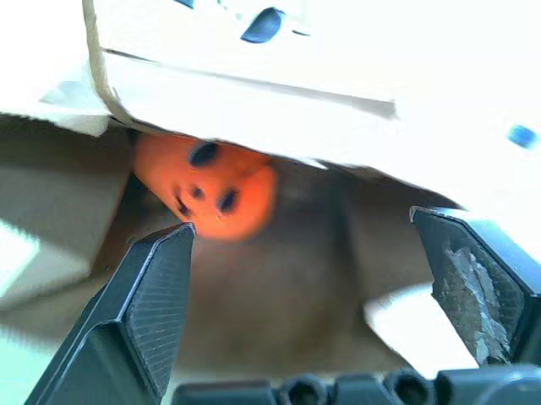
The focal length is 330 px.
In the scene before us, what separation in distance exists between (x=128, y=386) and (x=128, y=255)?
0.027 metres

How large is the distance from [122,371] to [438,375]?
0.059 meters

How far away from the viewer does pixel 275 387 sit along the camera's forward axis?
6.2 cm

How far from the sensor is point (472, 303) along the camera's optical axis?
0.076 metres

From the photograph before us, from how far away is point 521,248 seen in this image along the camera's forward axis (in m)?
0.070

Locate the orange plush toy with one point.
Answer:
(215, 190)

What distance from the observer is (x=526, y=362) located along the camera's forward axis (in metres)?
0.064

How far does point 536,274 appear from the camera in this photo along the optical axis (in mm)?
64

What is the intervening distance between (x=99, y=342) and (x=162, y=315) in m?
0.019

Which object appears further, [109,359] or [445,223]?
[445,223]

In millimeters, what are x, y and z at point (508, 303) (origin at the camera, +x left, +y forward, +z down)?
(-48, 65, 20)

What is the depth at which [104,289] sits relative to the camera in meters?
0.068

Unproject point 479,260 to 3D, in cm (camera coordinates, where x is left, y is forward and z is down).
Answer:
(-4.7, 7.3, 1.3)

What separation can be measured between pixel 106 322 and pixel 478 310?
0.078 m

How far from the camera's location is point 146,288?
0.071 meters

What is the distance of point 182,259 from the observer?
96 mm

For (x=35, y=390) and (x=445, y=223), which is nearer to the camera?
(x=35, y=390)
